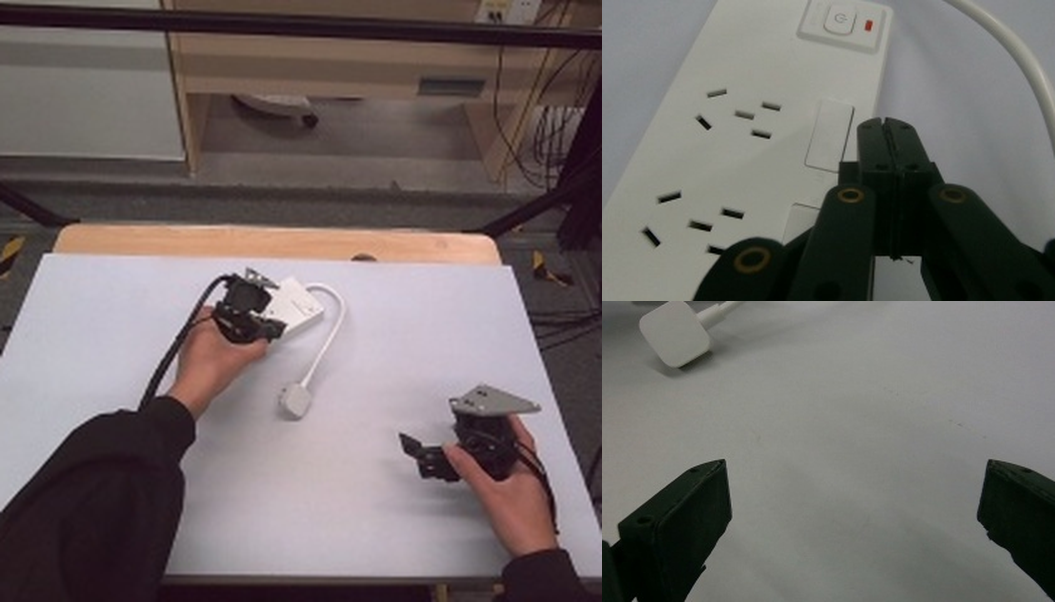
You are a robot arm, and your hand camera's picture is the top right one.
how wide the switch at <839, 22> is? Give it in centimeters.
About 1.2 cm.
